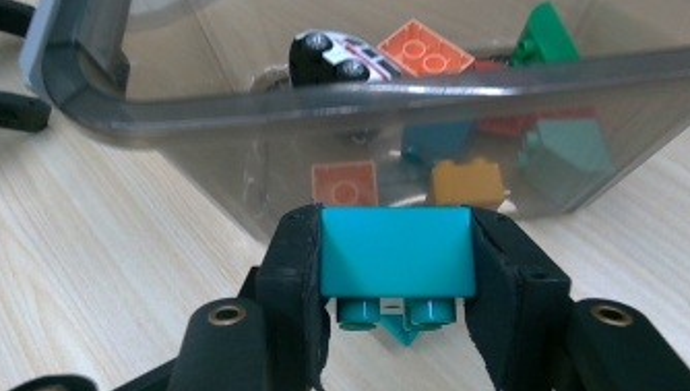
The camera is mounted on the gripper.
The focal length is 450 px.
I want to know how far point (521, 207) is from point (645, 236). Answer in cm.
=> 7.1
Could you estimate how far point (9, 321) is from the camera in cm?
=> 23.0
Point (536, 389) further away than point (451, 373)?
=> no
